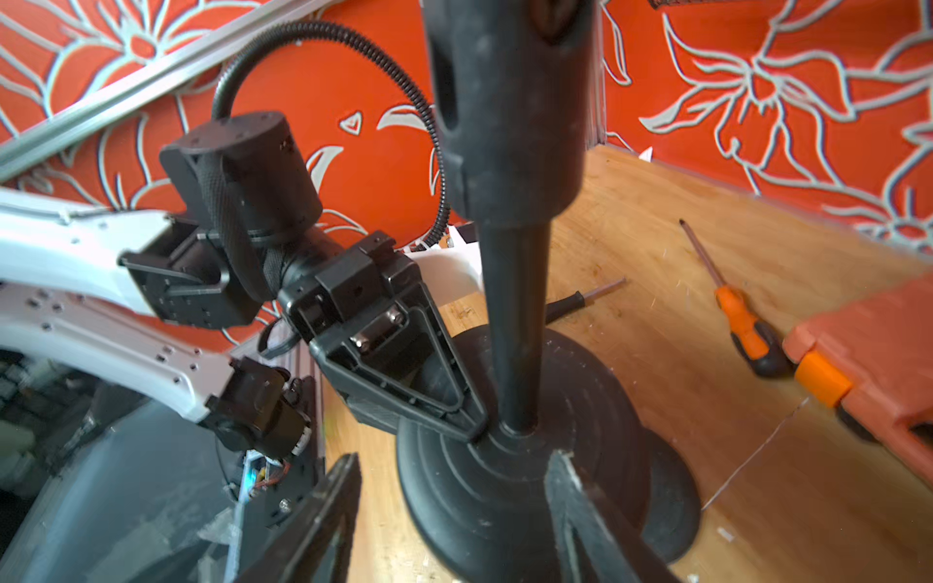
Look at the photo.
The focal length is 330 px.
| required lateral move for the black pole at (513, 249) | right |
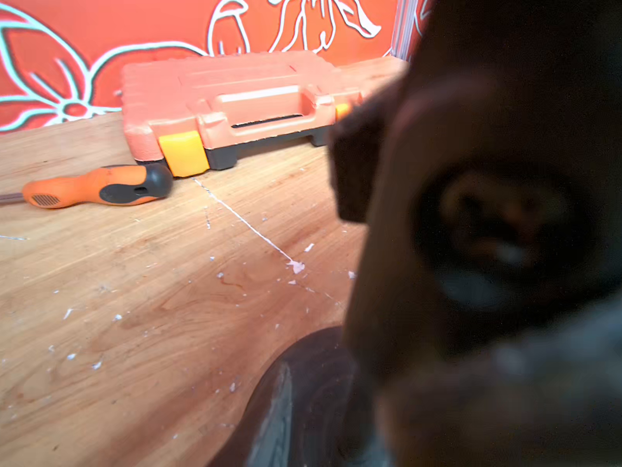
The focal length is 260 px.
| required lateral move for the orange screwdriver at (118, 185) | left |
